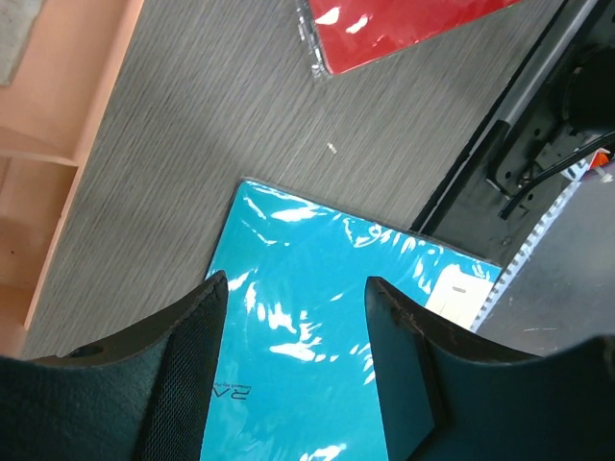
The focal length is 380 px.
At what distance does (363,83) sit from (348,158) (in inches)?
1.90

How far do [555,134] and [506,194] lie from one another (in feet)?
0.194

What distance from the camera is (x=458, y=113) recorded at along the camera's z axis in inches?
10.82

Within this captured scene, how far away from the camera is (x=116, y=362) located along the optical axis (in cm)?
6.1

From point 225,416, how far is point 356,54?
0.269 meters

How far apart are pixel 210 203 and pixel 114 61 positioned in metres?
0.095

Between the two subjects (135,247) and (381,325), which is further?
(135,247)

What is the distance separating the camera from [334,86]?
0.230 metres

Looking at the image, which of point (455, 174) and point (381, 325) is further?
point (455, 174)

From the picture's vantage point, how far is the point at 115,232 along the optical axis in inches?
8.32

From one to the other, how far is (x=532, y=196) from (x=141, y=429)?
1.151 ft

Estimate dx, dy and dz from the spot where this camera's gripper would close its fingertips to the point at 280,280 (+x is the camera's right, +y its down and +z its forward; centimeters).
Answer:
(-1.6, 1.5, 11.0)

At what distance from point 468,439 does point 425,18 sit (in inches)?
9.33

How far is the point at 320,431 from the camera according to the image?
0.323 meters

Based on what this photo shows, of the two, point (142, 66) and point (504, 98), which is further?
point (504, 98)

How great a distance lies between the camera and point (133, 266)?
22.2 cm

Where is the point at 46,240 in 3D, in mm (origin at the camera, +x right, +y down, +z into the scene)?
(-133, 4, 189)

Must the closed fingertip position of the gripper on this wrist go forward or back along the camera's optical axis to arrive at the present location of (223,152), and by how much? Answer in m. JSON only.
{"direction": "forward", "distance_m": 0.069}

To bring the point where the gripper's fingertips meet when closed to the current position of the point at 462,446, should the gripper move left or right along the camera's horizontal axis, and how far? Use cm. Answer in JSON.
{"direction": "right", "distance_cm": 3.2}

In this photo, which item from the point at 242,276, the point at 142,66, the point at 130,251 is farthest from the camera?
the point at 242,276

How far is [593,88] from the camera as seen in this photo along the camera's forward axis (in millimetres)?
274

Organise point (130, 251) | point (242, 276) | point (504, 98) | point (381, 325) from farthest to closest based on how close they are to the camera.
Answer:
point (504, 98) > point (242, 276) > point (130, 251) > point (381, 325)

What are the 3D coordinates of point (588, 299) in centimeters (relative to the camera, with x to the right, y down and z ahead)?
(33.3, 7.9, 44.3)

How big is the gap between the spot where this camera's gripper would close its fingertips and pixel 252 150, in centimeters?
10.6

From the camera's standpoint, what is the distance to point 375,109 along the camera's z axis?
247 mm

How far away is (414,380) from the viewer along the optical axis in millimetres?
88

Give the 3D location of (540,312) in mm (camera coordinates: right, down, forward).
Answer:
(257, 89, 414)
